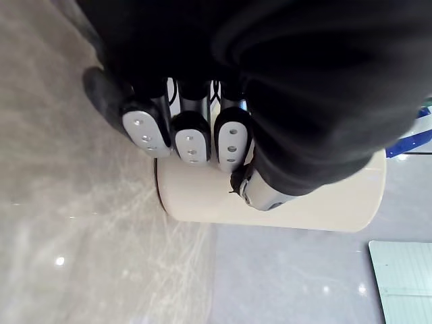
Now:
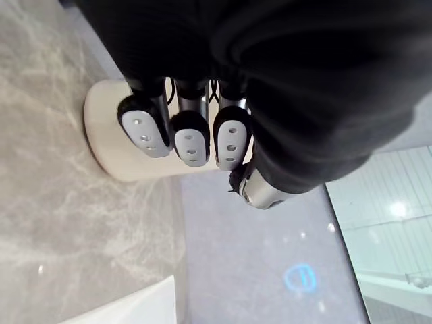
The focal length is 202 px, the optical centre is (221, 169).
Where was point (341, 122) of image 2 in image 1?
on the gripper
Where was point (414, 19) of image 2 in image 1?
on the gripper
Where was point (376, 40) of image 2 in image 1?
on the gripper
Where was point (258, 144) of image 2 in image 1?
on the gripper
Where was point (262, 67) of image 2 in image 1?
on the gripper
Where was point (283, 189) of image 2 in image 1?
on the gripper
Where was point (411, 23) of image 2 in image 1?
on the gripper
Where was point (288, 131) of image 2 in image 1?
on the gripper
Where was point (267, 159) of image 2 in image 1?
on the gripper
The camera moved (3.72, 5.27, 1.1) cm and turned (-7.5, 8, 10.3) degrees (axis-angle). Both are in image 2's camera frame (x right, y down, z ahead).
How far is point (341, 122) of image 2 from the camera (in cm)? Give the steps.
Match in image 1: it moves with the camera, so can't triangulate
Estimated depth ≈ 4.8 cm
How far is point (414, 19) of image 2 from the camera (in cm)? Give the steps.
Match in image 1: it moves with the camera, so can't triangulate
Estimated depth ≈ 3.2 cm
